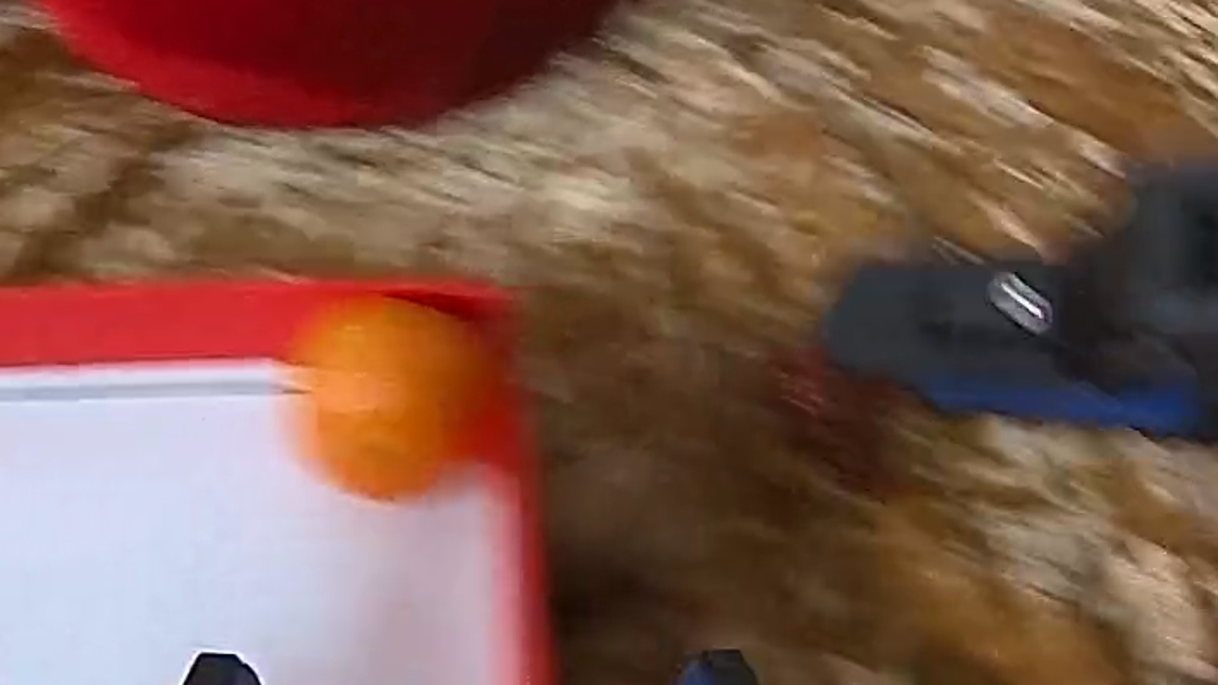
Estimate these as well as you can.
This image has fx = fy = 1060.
Suppose the lens faces south horizontally: is the orange near column 387, row 394 more to the west or east of the image centre?
East

Swinging the camera left or right: which one points it more away from the orange near column 387, row 394?
Right

